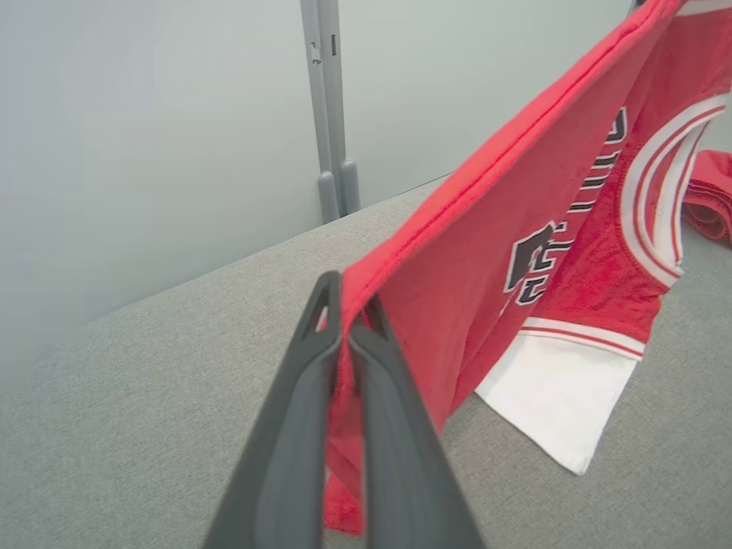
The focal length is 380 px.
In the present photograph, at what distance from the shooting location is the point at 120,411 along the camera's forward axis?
0.329 meters

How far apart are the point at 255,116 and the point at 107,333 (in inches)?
13.89

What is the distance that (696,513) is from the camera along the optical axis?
294 millimetres

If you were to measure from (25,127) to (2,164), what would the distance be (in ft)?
0.172

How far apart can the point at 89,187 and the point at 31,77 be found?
14.5cm

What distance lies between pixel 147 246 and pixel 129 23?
0.311 m

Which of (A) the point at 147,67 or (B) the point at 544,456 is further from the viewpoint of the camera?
(A) the point at 147,67

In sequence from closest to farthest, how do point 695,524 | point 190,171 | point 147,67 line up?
point 695,524 < point 147,67 < point 190,171

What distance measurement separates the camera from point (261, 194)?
628 mm

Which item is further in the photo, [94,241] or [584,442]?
[94,241]

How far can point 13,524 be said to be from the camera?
272 mm

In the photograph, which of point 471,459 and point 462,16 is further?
point 462,16

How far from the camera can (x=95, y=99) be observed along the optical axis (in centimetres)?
40.2

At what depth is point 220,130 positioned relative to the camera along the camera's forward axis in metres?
0.520

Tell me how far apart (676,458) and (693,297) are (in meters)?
0.180

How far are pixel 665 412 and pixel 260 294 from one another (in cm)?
38.7

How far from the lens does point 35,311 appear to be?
20.38 inches

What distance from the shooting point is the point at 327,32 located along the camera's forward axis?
0.525m

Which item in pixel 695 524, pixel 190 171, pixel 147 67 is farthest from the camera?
pixel 190 171

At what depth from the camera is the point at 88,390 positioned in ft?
1.121

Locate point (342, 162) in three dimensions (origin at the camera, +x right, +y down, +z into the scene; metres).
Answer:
(-0.042, -0.206, 0.691)

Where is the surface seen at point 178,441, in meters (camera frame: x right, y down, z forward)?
(-0.158, 0.143, 0.311)

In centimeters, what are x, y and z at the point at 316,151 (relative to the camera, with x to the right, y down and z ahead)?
(-8.4, -21.1, 63.7)
